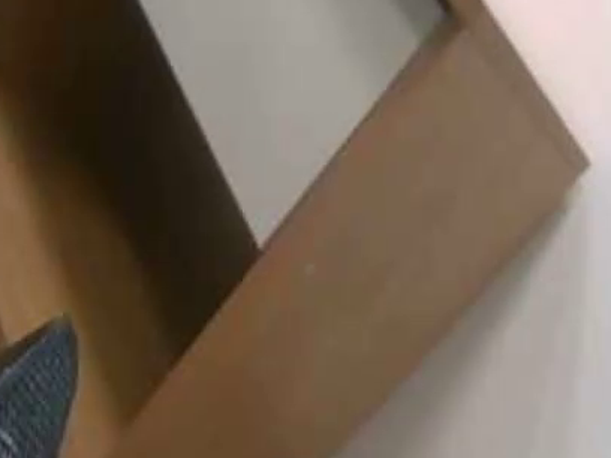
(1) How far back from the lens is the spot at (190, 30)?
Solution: Close to 487 mm.
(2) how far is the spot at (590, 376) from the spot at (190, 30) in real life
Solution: Around 427 mm, point to point.
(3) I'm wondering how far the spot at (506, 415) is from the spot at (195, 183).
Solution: About 396 mm.
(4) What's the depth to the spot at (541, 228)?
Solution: That's 692 mm.
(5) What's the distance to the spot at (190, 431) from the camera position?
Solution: Roughly 532 mm.
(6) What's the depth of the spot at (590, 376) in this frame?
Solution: I'd estimate 659 mm.
